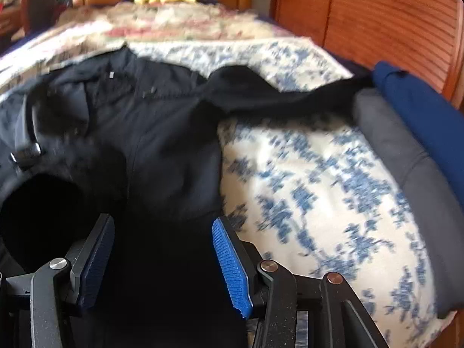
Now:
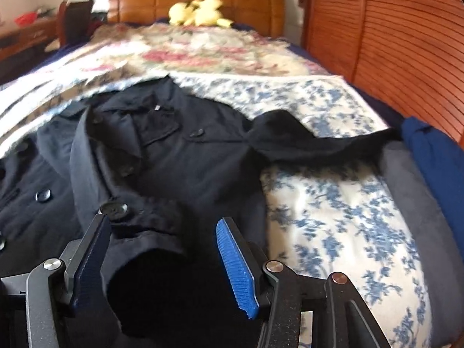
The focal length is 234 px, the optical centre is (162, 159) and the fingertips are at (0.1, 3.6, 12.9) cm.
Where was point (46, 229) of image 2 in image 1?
out of view
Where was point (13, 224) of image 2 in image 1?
out of view
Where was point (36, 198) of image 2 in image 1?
out of view
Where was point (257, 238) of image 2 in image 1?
[208, 189]
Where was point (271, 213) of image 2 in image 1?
[228, 165]
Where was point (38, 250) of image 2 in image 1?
out of view
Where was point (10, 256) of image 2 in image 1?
out of view
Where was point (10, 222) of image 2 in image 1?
out of view
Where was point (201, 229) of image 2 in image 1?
[143, 180]
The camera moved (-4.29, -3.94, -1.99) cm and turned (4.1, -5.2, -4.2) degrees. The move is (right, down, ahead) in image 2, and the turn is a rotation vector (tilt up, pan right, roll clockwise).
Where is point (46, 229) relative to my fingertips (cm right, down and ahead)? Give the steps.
In image 1: out of view, so can't triangulate
Depth by eye ≈ 24.9 cm
Right of the camera ≈ -14.1 cm
Down from the camera ≈ 8.5 cm
From the fingertips = (right, down, depth) - fingertips = (-14.1, 8.5, 24.9) - (0.1, 3.6, 12.9) = (-14.2, 4.9, 12.0) cm
Between the fingers? no
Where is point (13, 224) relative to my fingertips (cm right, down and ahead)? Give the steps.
In image 1: out of view, so can't triangulate
Depth by eye ≈ 24.8 cm
Right of the camera ≈ -19.3 cm
Down from the camera ≈ 8.4 cm
From the fingertips = (right, down, depth) - fingertips = (-19.3, 8.4, 24.8) - (0.1, 3.6, 12.9) = (-19.4, 4.8, 11.9) cm
Between the fingers? no
